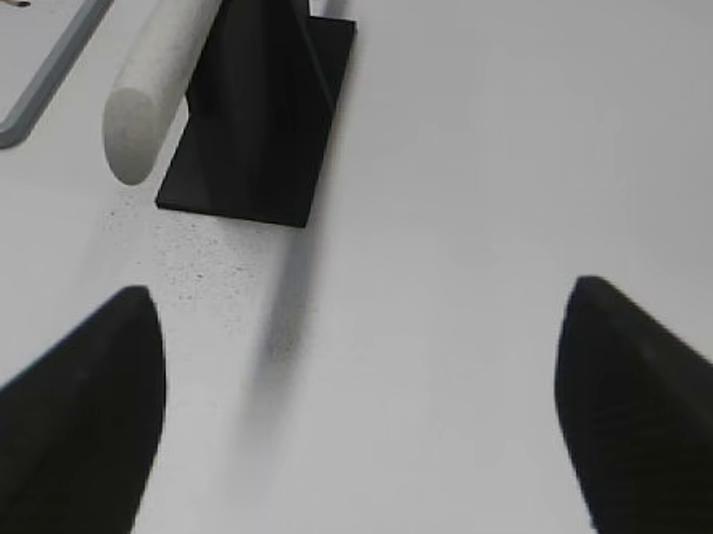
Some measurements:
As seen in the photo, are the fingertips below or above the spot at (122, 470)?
above
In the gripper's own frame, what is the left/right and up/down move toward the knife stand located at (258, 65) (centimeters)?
left by 4.6 centimeters / down by 3.1 centimeters
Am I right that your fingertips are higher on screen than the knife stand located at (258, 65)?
no
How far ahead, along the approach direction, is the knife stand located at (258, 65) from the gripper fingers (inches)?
10.3 inches
